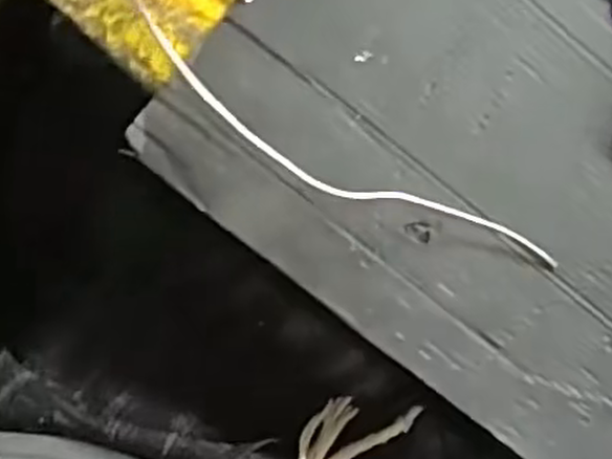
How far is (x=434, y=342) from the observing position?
31.8cm

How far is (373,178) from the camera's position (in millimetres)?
318

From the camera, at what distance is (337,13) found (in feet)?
1.042

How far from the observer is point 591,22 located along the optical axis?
0.307 metres

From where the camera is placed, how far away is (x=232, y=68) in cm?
32.1

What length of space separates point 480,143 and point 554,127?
3.1 cm

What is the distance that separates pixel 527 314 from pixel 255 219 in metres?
0.116

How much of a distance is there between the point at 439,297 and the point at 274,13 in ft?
0.425

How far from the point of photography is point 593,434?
0.311m

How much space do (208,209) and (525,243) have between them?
0.126m

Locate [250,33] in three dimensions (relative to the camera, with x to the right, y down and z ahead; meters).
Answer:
(-0.019, -0.076, 0.321)

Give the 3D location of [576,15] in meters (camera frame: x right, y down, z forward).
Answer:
(0.110, -0.087, 0.308)

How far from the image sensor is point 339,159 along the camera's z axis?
0.319 m

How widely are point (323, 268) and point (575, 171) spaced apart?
0.110 m

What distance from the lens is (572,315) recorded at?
12.28 inches

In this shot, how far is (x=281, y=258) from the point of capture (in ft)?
1.066

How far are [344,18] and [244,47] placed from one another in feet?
0.132

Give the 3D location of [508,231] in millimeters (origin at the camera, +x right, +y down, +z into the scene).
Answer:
(83, 0, 311)
